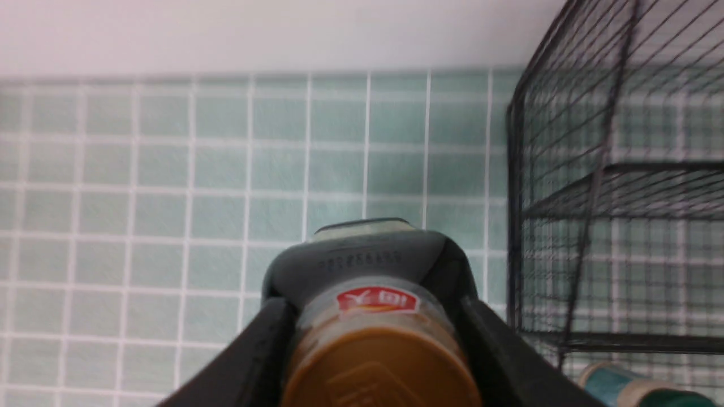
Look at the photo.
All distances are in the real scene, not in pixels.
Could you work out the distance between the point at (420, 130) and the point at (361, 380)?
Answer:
366 mm
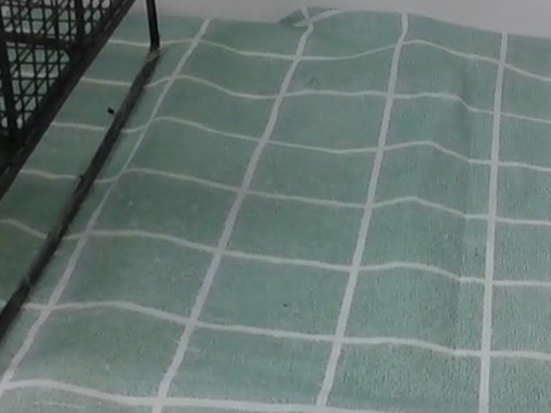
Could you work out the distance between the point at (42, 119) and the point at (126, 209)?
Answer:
51 mm
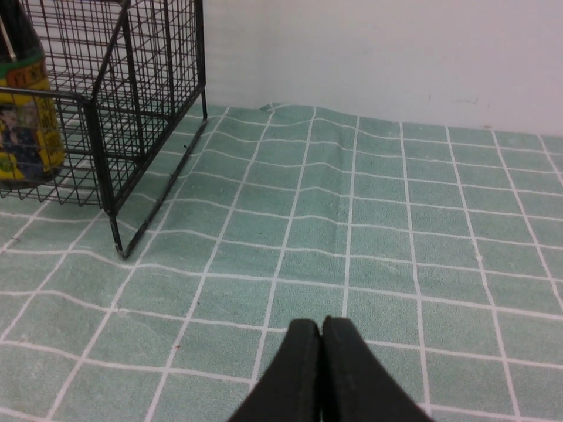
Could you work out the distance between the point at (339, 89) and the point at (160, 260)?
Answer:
289 mm
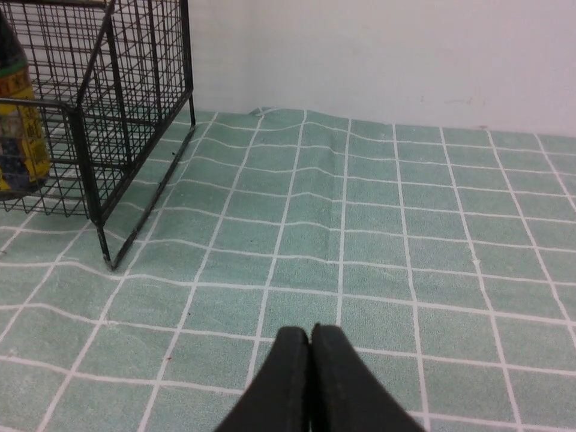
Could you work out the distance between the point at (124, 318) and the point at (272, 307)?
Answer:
91 mm
